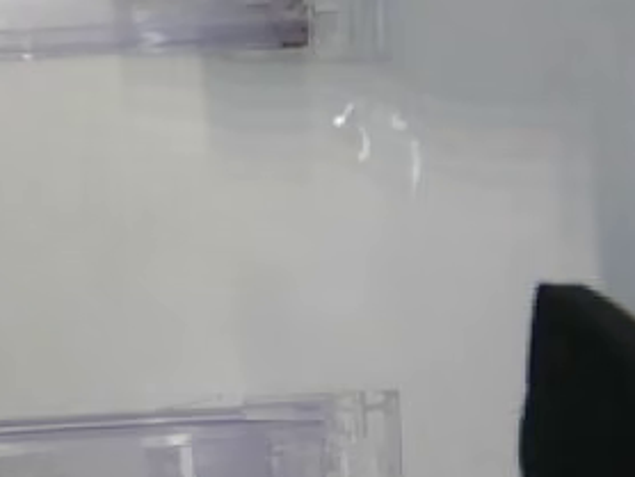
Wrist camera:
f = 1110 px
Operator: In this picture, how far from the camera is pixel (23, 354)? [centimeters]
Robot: 26.9
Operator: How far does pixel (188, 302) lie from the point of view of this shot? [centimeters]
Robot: 26.6
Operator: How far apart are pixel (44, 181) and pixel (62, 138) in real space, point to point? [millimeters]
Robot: 11
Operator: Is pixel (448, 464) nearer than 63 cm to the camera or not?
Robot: yes
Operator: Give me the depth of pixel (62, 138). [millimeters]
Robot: 249
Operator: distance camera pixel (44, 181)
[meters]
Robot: 0.252
